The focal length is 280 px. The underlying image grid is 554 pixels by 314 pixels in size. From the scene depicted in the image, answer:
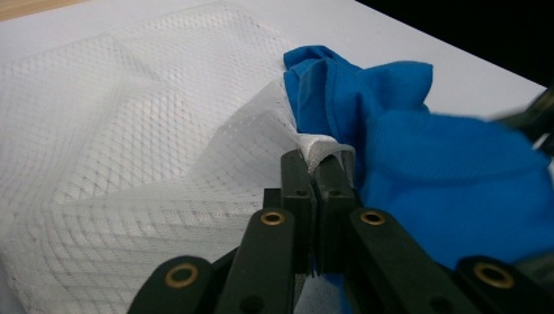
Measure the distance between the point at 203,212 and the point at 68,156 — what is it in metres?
0.10

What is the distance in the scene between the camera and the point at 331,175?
3.48 inches

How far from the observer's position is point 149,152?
0.618 ft

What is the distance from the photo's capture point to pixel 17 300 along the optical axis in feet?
0.42

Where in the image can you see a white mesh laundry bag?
(130, 151)

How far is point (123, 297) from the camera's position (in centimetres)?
13.8

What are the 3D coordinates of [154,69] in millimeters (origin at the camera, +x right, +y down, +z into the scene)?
(-107, -76, 247)

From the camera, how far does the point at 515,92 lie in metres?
0.28

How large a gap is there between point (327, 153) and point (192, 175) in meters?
0.11

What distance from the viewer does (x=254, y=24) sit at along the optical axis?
30.6cm

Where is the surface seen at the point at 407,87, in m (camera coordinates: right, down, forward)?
(0.075, -0.041, 0.164)

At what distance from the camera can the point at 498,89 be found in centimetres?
28.4

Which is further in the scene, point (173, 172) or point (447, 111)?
point (447, 111)

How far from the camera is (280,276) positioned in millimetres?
53

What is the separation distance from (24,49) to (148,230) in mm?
224

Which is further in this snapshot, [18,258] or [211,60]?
[211,60]

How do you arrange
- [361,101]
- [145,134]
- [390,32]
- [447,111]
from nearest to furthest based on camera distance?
[361,101], [145,134], [447,111], [390,32]
